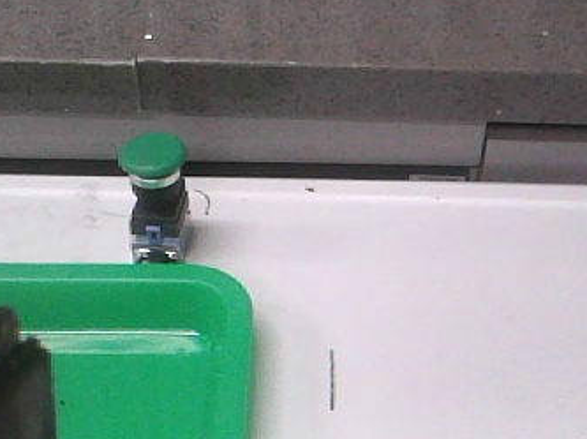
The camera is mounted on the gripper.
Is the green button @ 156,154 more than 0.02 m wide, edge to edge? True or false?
True.

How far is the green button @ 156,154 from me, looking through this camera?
48.9 cm.

